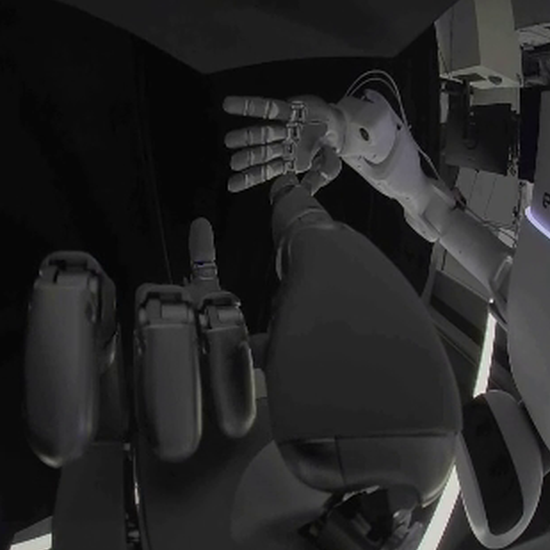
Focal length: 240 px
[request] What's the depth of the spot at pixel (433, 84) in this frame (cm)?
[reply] 107.6
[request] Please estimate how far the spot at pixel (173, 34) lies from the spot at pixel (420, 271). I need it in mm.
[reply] 1641
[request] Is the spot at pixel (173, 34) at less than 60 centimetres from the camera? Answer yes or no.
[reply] Yes.
